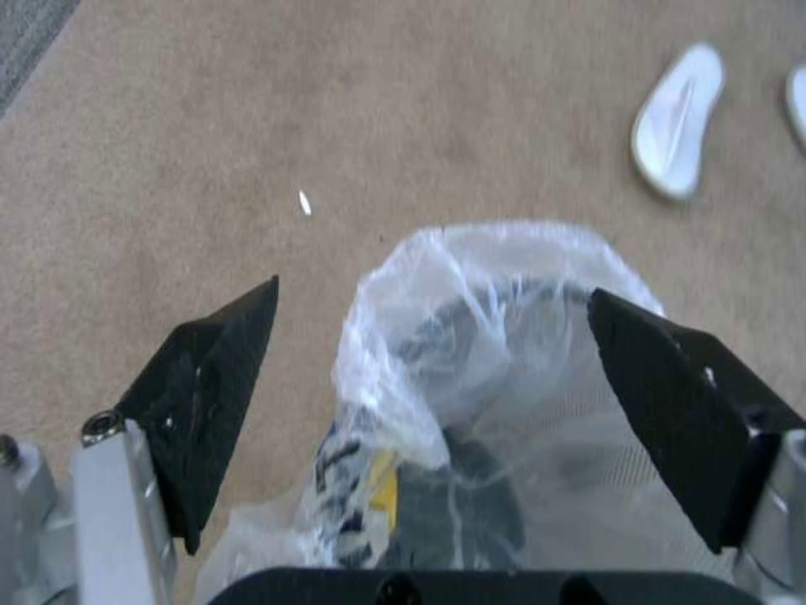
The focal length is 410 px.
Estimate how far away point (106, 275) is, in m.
0.458
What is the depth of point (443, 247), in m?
0.227
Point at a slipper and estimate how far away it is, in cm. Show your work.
Position in the image: (670, 124)
Endpoints: (641, 109), (706, 126)
Size in the image = √((706 − 641)² + (126 − 109)²) = 67 px
Physical size ≈ 10.1 cm
Depth = focal length × physical size / size in the image = 410 × 10.1 / 67 = 61.8 cm
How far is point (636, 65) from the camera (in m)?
0.681
